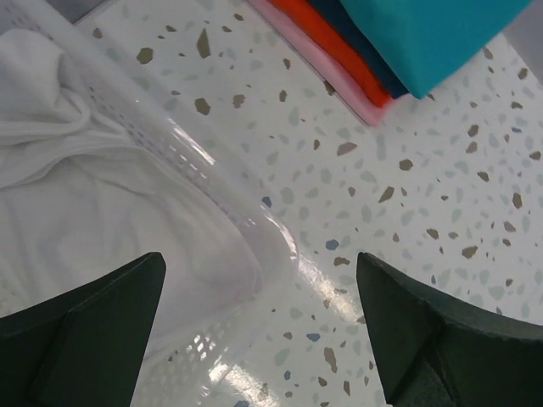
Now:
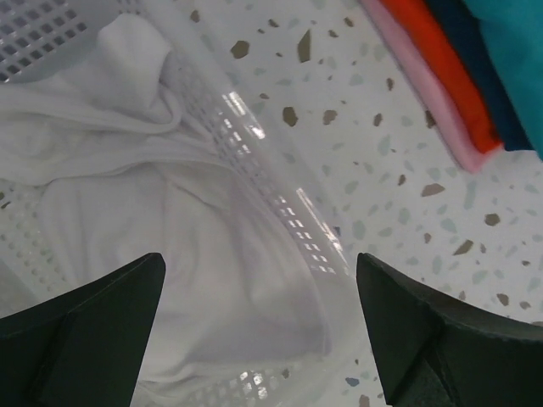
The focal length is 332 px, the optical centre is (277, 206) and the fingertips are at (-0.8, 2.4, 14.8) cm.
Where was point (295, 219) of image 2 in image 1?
[220, 191]
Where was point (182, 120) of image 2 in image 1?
[92, 117]
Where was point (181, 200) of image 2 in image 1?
[110, 194]
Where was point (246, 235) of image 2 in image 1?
[176, 212]
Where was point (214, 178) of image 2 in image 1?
[137, 168]
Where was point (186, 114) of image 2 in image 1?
[96, 112]
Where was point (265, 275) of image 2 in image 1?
[201, 245]
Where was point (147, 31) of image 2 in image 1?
[38, 40]
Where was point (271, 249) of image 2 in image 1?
[201, 221]
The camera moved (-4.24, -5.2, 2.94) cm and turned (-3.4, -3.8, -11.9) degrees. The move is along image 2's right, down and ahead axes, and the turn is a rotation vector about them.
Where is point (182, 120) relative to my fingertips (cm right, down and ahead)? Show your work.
Same point in image 1: (92, 117)
Lens distortion: small
Corrected for the turn = (92, 117) rotated by (3.4, 3.8, 11.9) degrees = (140, 65)
Parallax in y = 65 - 120 = -55 px
Pixels from centre = 65 - 206 = -141 px
Depth = (focal length * move down - pixels from centre * move ahead) / parallax = (332 * (-5.2) - (-141) * 2.94) / (-55) = (-1726.4 - (-414.54)) / (-55) = -1311.86 / (-55) = 23.9 cm
Right of the camera = (x - centre x) * depth / focal length = (182 - 277) * 23.9 / 332 = -6.8 cm
Down from the camera = (y - centre y) * depth / focal length = (120 - 206) * 23.9 / 332 = -6.2 cm
Offset = (right, down, depth) - fingertips = (-6.8, -6.2, 23.9) - (-0.8, 2.4, 14.8) = (-6.0, -8.6, 9.1) cm
Between the fingers? no
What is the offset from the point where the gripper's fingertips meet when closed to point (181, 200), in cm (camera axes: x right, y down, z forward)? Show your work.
Same point in image 1: (110, 194)
Lens distortion: small
Corrected for the turn = (110, 194) rotated by (3.4, 3.8, 11.9) degrees = (143, 144)
Parallax in y = 144 - 200 = -56 px
Pixels from centre = 144 - 206 = -62 px
Depth = (focal length * move down - pixels from centre * move ahead) / parallax = (332 * (-5.2) - (-62) * 2.94) / (-56) = (-1726.4 - (-182.28)) / (-56) = -1544.12 / (-56) = 27.6 cm
Right of the camera = (x - centre x) * depth / focal length = (181 - 277) * 27.6 / 332 = -8.0 cm
Down from the camera = (y - centre y) * depth / focal length = (200 - 206) * 27.6 / 332 = -0.5 cm
Offset = (right, down, depth) - fingertips = (-8.0, -0.5, 27.6) - (-0.8, 2.4, 14.8) = (-7.2, -2.9, 12.8) cm
Between the fingers? no
